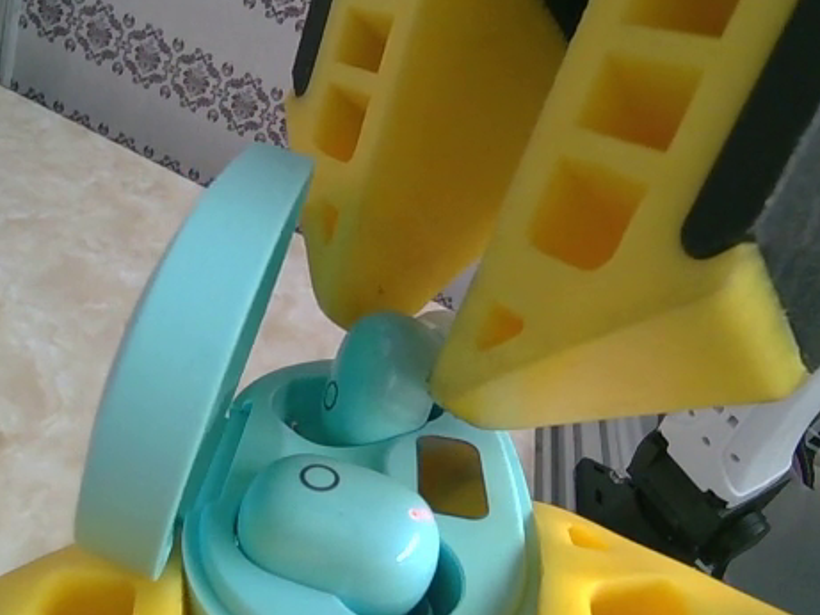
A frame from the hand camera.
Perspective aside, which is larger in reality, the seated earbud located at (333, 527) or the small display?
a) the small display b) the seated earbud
b) the seated earbud

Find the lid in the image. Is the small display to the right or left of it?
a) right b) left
a) right

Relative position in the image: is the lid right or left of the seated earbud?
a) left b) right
a) left

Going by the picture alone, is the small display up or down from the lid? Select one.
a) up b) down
b) down

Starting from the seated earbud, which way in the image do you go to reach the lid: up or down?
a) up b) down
a) up

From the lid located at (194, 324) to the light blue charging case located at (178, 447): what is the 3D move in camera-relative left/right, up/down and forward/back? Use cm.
left 0.1 cm, down 1.1 cm, back 0.1 cm

